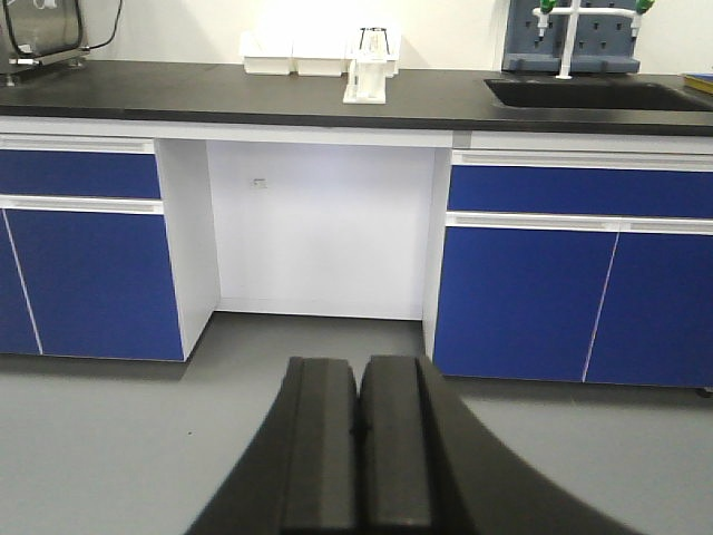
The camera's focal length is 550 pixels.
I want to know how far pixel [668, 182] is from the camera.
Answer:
1.20 m
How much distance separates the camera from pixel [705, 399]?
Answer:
1.49 m
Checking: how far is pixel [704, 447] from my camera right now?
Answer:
1.33 m
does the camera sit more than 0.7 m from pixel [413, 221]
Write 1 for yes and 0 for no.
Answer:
1
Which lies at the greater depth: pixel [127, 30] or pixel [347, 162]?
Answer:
pixel [127, 30]
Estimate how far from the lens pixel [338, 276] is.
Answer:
1.74 m
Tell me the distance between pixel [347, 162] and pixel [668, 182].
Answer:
0.81 m
